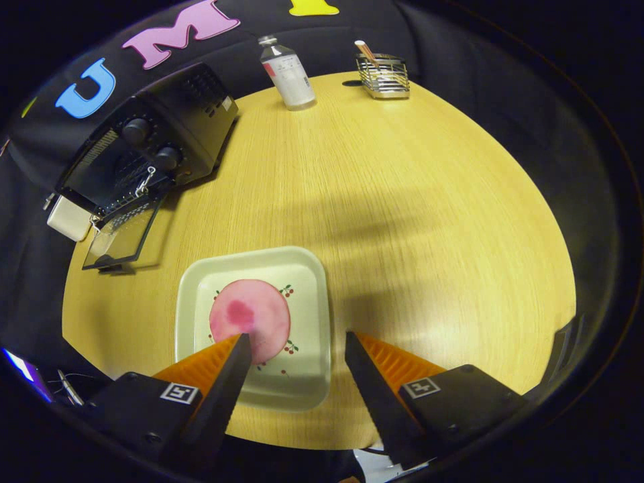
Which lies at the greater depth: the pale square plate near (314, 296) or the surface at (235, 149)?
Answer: That's the surface at (235, 149).
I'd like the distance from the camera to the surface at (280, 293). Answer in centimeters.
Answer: The camera is 17 cm from the surface at (280, 293).
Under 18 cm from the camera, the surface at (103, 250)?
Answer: no
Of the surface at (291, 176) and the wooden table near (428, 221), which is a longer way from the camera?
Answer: The surface at (291, 176) is farther.
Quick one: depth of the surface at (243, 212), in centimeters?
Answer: Maybe 24 cm.
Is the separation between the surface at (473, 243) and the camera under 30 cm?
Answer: yes
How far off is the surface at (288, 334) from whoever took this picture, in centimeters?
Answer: I'd estimate 16 cm.
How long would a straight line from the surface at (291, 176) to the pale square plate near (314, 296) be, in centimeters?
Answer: I'd say 16 cm.
